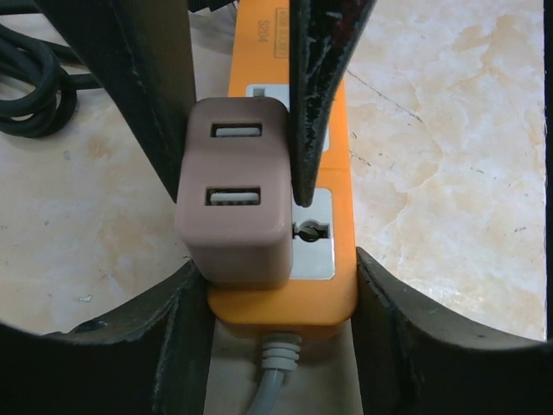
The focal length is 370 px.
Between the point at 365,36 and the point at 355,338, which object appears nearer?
the point at 355,338

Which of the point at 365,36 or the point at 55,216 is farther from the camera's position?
the point at 365,36

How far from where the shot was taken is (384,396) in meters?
0.092

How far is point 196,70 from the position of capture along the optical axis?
201 millimetres

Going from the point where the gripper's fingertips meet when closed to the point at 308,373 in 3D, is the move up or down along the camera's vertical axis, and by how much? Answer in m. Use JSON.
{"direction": "down", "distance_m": 0.042}

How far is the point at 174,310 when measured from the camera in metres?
0.087

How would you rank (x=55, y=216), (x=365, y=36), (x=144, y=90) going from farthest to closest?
(x=365, y=36), (x=55, y=216), (x=144, y=90)

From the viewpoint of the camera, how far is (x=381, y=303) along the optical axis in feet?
0.310

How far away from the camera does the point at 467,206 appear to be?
0.167 metres

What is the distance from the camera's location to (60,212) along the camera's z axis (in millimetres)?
164

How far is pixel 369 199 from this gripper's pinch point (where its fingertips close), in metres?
0.049

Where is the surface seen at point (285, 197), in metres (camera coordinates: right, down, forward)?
(0.002, -0.002, 0.083)

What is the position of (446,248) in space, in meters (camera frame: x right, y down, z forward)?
(0.073, 0.018, 0.158)

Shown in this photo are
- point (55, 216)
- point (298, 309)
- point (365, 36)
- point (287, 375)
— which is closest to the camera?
point (298, 309)

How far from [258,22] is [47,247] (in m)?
0.135

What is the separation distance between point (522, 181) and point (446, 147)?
0.038 m

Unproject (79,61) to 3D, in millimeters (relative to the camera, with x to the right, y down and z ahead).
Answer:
(-105, -78, 199)

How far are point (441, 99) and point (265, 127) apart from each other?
143mm

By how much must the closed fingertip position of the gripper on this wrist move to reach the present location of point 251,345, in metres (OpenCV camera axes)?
(-0.012, 0.032, -0.009)

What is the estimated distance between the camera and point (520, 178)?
17.4cm

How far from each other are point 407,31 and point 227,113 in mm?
174

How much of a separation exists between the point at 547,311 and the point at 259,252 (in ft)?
0.437

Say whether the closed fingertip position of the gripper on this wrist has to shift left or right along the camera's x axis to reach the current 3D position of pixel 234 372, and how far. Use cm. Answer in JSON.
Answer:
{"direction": "left", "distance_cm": 1.8}

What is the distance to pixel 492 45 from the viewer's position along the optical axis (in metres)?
0.213

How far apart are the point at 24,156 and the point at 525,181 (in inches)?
9.33

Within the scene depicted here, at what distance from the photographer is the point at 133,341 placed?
2.49 inches

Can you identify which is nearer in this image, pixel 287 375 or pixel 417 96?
pixel 287 375
